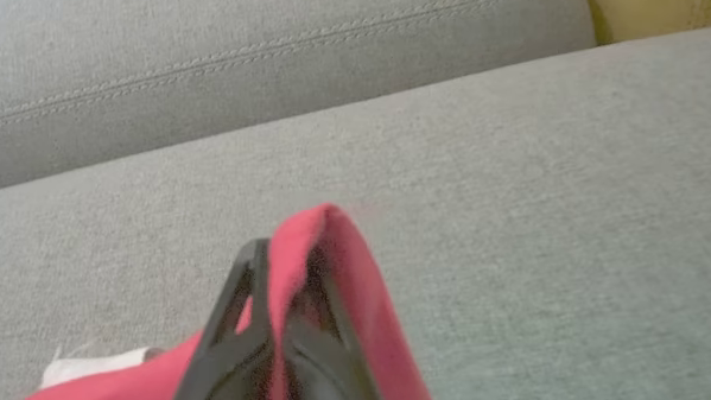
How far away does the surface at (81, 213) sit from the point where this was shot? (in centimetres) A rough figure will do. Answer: 23 cm
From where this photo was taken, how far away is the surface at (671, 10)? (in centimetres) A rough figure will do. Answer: 39 cm
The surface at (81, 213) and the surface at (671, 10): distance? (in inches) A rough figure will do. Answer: 14 in
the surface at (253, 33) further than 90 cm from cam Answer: nope
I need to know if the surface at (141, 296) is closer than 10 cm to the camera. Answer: nope
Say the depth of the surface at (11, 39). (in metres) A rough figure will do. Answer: 0.39 m
